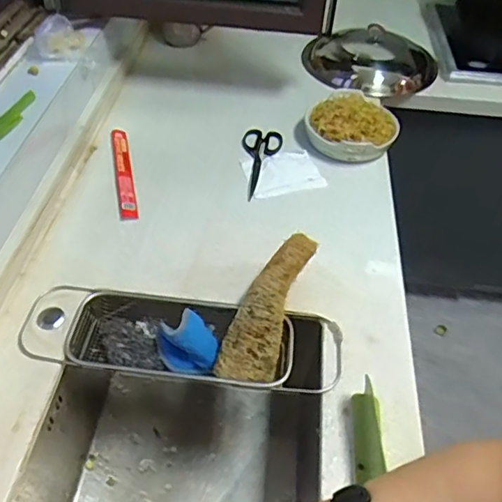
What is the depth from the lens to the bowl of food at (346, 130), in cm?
108.6
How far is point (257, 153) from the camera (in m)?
1.03
